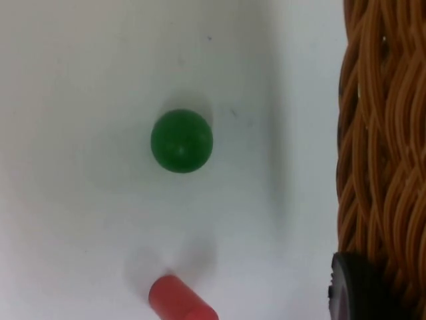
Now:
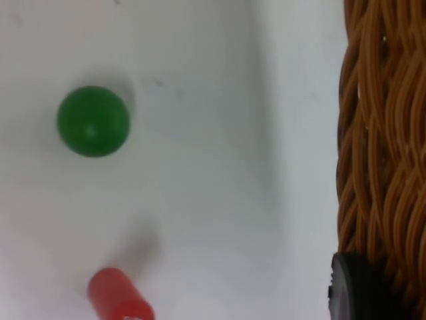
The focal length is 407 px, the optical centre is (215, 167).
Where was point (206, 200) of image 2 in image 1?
[259, 223]
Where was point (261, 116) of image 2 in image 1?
[317, 152]
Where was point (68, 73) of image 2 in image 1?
[160, 95]
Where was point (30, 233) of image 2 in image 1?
[108, 234]
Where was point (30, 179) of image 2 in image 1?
[115, 185]
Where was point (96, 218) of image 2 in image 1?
[165, 228]
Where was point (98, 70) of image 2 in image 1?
[184, 94]
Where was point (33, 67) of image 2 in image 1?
[132, 85]
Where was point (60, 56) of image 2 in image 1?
[156, 79]
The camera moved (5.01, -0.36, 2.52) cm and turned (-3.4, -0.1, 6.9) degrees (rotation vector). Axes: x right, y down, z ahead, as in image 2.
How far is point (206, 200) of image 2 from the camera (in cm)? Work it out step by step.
Match in image 1: (259, 223)
Lens distortion: small
With the camera's turn undone = (259, 223) rotated by (3.4, 0.1, -6.9) degrees = (264, 193)
Parallax in x = 264 - 206 = 58 px
Pixels from centre = 264 - 215 = 49 px
Depth = (focal length * move right - pixels from centre * move ahead) / parallax = (407 * 5.01 - 49 * 2.52) / 58 = (2039.07 - 123.48) / 58 = 1915.59 / 58 = 33.0 cm
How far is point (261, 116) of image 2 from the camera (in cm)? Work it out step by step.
Match in image 1: (317, 152)
Lens distortion: small
With the camera's turn undone = (317, 152) rotated by (3.4, 0.1, -6.9) degrees = (314, 116)
Parallax in x = 314 - 261 = 53 px
Pixels from centre = 314 - 215 = 99 px
Depth = (focal length * move right - pixels from centre * move ahead) / parallax = (407 * 5.01 - 99 * 2.52) / 53 = (2039.07 - 249.48) / 53 = 1789.59 / 53 = 33.8 cm
